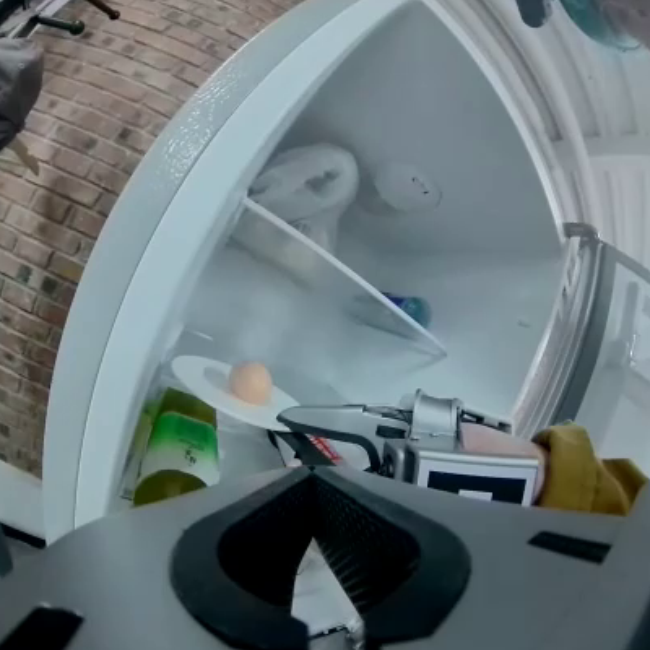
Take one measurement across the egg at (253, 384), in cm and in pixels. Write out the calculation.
True size ≈ 4.2 cm
Endpoints: (229, 384), (272, 384)
Size in the image = 272 - 229 = 43 px
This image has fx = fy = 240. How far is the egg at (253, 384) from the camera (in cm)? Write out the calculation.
Depth = focal length · true size / size in the image = 240 · 4.2 / 43 = 23.4 cm
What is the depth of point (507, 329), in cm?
33.9
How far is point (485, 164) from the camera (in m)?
0.236
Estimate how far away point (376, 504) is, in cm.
7.2
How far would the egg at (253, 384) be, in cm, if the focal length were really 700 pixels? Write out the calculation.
Depth = focal length · true size / size in the image = 700 · 4.2 / 43 = 68.4 cm
